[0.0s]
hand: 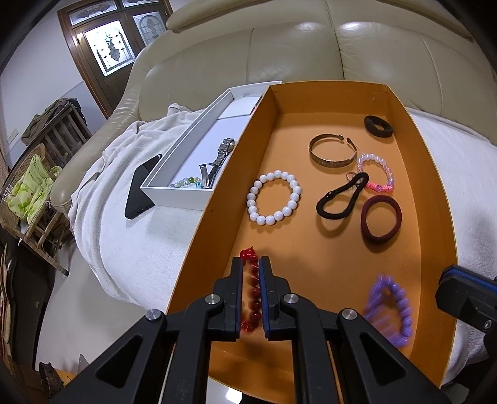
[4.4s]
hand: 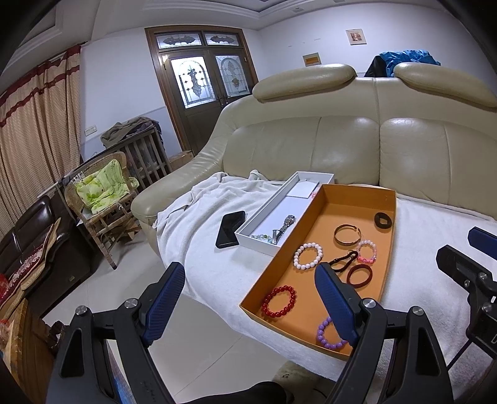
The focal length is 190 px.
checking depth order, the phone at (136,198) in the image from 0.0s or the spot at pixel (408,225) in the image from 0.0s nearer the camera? The spot at pixel (408,225) in the image from 0.0s.
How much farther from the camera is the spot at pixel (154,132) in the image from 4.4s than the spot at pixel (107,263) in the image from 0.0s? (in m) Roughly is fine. 1.44 meters.
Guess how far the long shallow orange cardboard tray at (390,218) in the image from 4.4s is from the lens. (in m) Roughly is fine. Around 0.36 meters.
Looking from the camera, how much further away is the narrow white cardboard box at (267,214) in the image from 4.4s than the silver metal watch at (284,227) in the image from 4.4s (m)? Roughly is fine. Around 0.07 meters.
